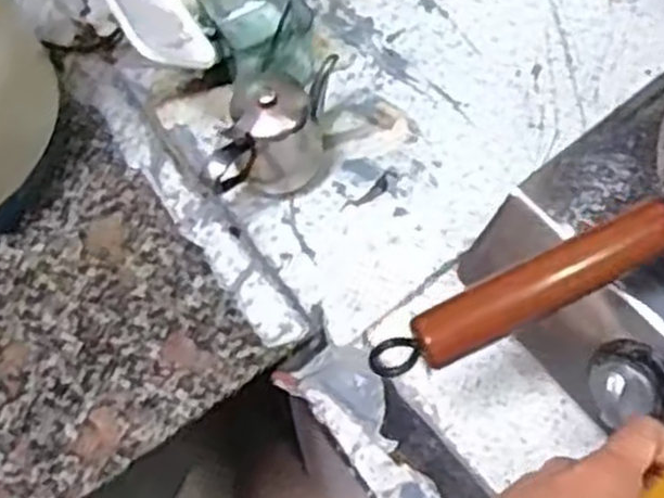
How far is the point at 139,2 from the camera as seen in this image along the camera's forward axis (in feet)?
2.299

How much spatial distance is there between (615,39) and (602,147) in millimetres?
238

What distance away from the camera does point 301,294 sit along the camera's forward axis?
0.703 metres

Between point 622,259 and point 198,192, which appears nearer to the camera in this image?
point 622,259

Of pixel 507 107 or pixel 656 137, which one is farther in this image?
pixel 507 107

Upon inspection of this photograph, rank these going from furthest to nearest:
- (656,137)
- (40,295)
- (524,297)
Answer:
(40,295), (656,137), (524,297)

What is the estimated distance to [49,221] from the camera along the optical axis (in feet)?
2.369

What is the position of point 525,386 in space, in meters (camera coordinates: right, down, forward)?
(0.144, 0.101, 0.658)

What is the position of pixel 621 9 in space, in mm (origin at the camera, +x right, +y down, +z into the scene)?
(281, -234, 824)

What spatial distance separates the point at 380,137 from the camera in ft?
2.521

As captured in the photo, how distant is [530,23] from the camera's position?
81.6 centimetres

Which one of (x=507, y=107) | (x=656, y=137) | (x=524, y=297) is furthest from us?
(x=507, y=107)

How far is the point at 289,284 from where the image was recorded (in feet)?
2.314

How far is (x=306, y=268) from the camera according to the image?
2.349 feet

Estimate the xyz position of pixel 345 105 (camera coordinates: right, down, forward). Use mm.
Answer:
(12, -133, 783)

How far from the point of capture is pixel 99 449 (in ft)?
2.113

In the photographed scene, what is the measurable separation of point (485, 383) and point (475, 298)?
219 millimetres

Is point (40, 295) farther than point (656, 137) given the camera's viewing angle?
Yes

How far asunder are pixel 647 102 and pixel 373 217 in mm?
238

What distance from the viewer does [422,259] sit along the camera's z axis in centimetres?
71.7

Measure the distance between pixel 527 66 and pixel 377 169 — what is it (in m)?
0.180

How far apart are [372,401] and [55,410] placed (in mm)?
238

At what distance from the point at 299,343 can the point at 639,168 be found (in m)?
0.285
